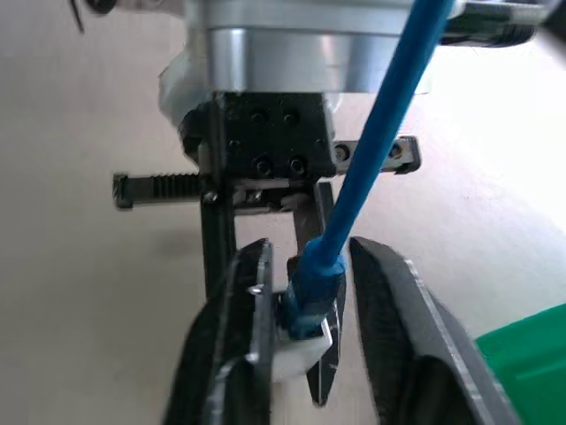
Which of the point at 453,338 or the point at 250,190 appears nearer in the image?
the point at 453,338

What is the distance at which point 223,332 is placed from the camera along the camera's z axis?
0.063 meters

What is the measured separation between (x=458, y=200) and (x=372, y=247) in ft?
0.483

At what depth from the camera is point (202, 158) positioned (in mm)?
115

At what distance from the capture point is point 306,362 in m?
0.110

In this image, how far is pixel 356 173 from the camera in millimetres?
61

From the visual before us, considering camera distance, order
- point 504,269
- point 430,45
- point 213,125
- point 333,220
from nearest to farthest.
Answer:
1. point 430,45
2. point 333,220
3. point 213,125
4. point 504,269

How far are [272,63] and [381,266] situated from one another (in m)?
0.050

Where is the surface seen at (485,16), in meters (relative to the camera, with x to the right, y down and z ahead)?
(0.049, -0.046, 0.081)

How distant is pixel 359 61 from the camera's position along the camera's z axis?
81mm

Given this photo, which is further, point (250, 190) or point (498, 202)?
point (498, 202)

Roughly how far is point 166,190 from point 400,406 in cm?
10.5

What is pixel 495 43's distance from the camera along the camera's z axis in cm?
8.6

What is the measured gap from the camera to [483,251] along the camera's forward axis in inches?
7.25

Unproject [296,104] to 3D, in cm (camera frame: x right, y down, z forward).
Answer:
(0.6, -3.4, 11.1)

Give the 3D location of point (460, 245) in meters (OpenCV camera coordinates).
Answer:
(0.097, 0.018, 0.184)

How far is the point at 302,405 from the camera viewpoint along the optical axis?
12.5 cm

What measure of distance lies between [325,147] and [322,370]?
7.4 cm

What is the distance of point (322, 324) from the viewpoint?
0.344ft

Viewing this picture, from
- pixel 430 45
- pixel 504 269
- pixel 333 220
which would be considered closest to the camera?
pixel 430 45

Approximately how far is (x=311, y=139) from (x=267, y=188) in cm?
2.2

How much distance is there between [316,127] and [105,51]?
0.193 m

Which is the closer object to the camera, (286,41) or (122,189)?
(286,41)
